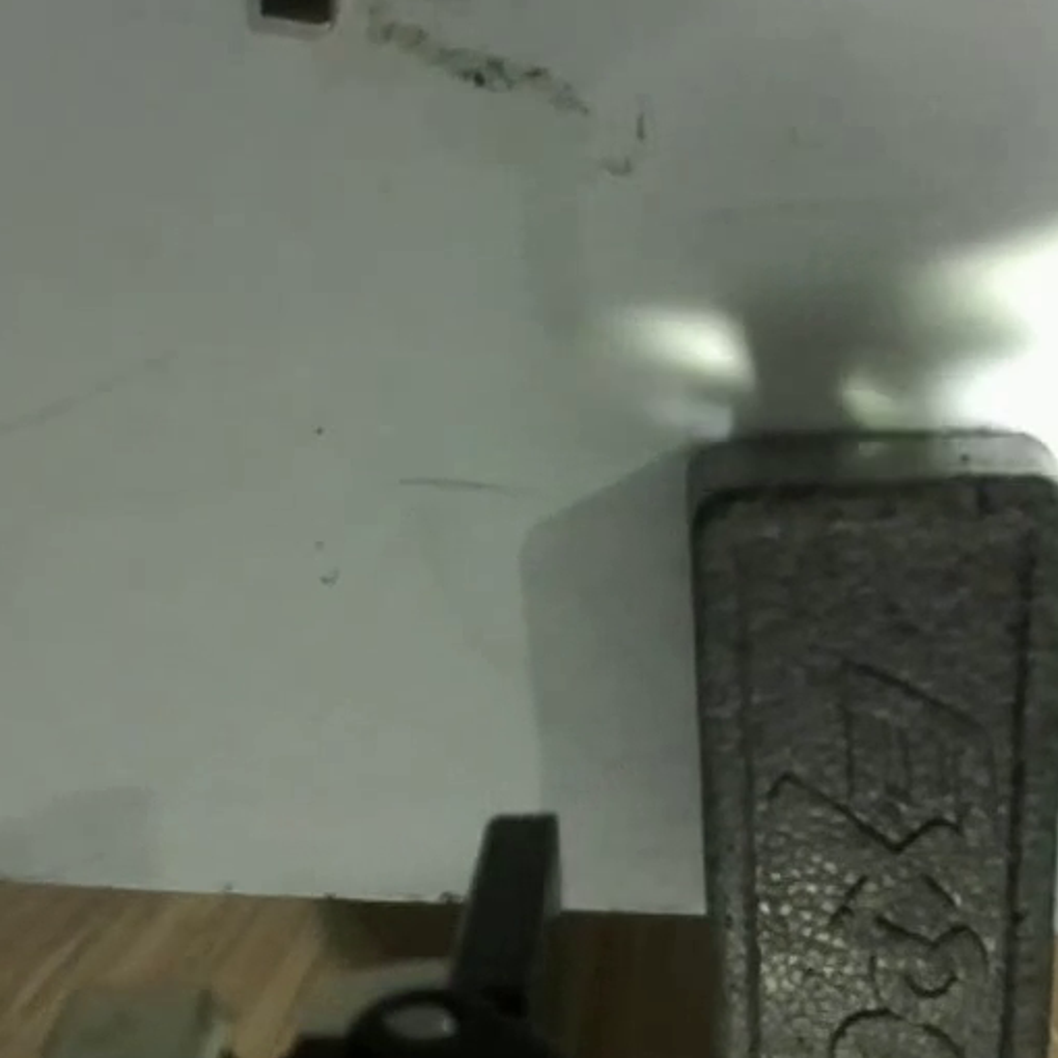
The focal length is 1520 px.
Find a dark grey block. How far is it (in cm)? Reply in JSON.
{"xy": [880, 544], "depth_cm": 19.3}
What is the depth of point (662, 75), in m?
0.20
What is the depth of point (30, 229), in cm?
22.0
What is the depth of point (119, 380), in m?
0.23
